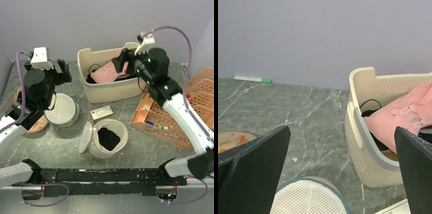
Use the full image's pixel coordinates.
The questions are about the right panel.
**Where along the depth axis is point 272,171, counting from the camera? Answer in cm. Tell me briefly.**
From the viewpoint of this photo, point 272,171 is 12.6 cm away.

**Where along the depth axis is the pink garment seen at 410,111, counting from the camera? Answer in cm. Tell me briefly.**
From the viewpoint of this photo, the pink garment seen at 410,111 is 55.3 cm away.

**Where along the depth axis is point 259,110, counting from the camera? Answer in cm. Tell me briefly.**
From the viewpoint of this photo, point 259,110 is 61.8 cm away.

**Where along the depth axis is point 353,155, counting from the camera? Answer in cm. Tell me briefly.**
From the viewpoint of this photo, point 353,155 is 48.9 cm away.

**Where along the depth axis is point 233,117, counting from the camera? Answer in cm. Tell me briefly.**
From the viewpoint of this photo, point 233,117 is 59.7 cm away.

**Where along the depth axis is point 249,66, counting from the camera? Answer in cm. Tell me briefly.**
From the viewpoint of this photo, point 249,66 is 66.0 cm away.

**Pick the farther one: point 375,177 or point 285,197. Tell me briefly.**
From the camera's viewpoint, the farther of point 375,177 and point 285,197 is point 375,177.

